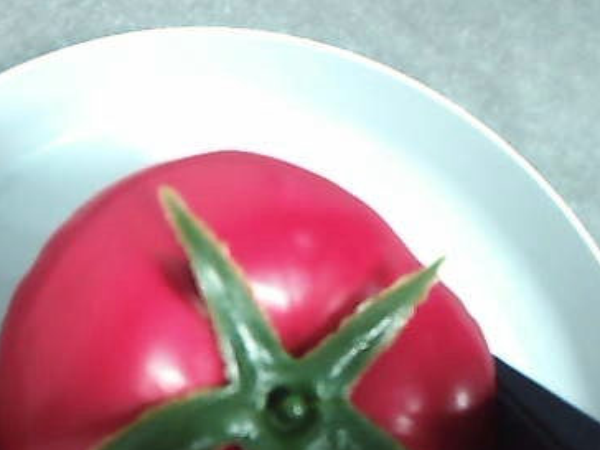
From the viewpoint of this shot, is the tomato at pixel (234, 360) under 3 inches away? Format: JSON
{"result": false}
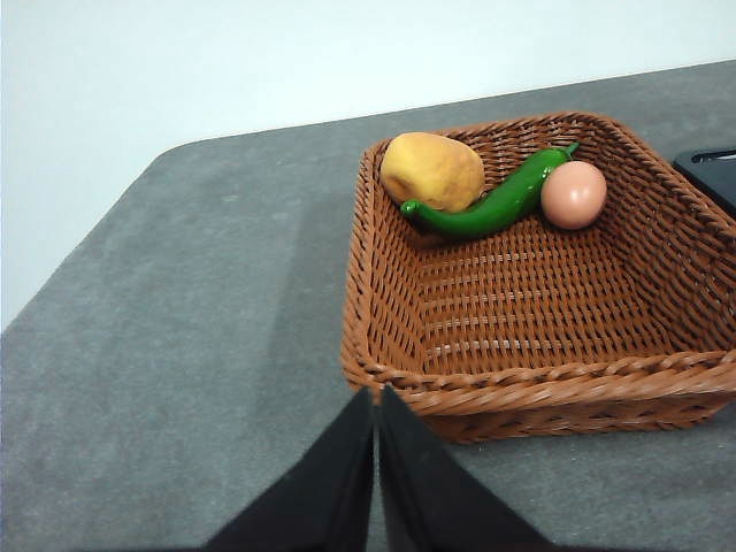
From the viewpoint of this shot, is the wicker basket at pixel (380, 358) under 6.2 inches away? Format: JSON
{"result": false}
